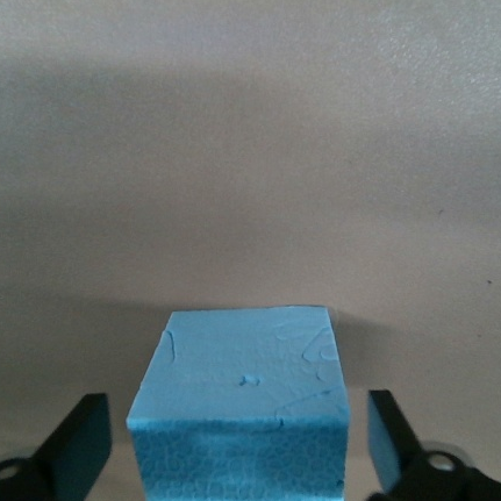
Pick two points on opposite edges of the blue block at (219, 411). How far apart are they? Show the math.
Real size ≈ 5.8 cm
Endpoints: (130, 411), (348, 411)
Apparent size = 348 - 130 = 218 px
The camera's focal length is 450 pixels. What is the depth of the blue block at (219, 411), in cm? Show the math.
Distance from the camera = focal length × real size / apparent size = 450 × 5.8 / 218 = 12.0 cm
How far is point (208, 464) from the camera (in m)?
0.121
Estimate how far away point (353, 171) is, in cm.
15.4
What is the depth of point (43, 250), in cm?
16.5
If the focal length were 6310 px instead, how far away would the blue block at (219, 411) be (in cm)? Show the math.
Distance from the camera = focal length × real size / apparent size = 6310 × 5.8 / 218 = 167.9 cm
